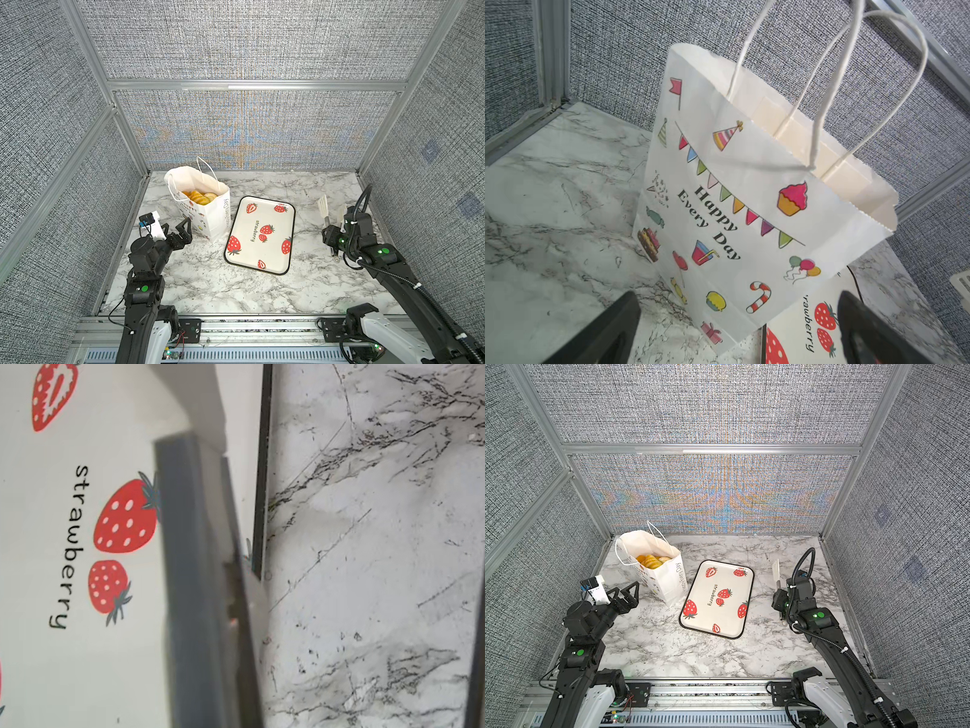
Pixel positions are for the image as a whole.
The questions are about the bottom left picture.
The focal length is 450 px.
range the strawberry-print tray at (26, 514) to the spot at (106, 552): 8.8 cm.
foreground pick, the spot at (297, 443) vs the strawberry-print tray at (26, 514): The spot at (297, 443).
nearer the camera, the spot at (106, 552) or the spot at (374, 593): The spot at (374, 593).
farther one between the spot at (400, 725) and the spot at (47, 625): The spot at (47, 625).
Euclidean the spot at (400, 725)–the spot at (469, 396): 17.3 cm.
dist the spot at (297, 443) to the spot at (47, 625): 21.8 cm.
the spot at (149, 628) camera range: 33.8 cm.
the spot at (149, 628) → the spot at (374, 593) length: 15.4 cm.
